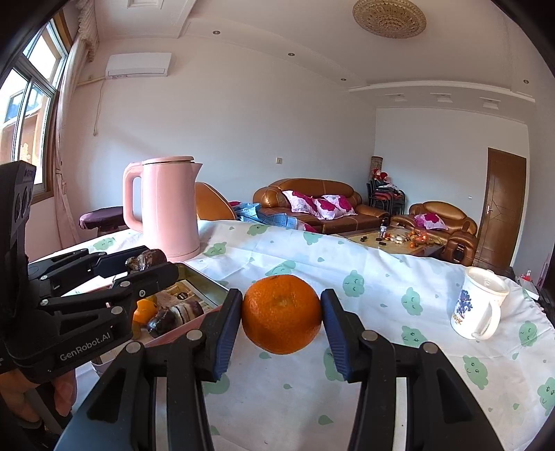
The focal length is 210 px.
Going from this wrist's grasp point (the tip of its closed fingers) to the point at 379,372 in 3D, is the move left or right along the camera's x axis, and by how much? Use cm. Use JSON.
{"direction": "right", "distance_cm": 3.1}

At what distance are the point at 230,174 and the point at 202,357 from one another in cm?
275.9

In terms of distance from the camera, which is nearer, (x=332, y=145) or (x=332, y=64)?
(x=332, y=64)

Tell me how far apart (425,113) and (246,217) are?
4.190 metres

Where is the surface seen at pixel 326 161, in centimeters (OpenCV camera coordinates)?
(81.1, -133.8, 345.5)

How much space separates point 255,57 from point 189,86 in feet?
3.604

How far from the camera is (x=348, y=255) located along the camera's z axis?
42.0 centimetres

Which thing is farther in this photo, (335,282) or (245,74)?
(245,74)

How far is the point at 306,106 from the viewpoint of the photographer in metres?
2.926

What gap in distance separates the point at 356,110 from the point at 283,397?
15.148ft

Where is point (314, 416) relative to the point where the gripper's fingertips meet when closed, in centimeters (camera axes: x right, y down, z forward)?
(3.1, 12.6, 1.4)

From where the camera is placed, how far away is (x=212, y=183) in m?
2.503

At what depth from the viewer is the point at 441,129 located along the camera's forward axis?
2.799 m

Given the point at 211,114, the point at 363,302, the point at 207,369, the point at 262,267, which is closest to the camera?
the point at 207,369

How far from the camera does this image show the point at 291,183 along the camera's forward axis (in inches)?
114.05

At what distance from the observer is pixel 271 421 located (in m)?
0.138

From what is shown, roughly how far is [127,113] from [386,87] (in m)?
4.004

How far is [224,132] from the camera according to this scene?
2.390 m

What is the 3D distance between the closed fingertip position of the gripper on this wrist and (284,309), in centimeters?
2.9

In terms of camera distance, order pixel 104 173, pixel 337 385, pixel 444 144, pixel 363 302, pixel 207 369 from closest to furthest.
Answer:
1. pixel 207 369
2. pixel 337 385
3. pixel 363 302
4. pixel 104 173
5. pixel 444 144

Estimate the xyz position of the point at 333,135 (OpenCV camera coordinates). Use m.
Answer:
(0.959, -1.848, 3.393)

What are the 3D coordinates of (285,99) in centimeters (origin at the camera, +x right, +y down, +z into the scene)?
(8.4, -207.8, 269.6)

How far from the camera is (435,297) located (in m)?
0.313

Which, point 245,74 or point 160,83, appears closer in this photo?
point 160,83

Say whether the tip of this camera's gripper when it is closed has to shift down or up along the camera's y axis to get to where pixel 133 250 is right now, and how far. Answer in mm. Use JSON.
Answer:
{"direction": "up", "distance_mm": 27}

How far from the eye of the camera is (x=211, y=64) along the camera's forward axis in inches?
76.32

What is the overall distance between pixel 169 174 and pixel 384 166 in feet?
15.080
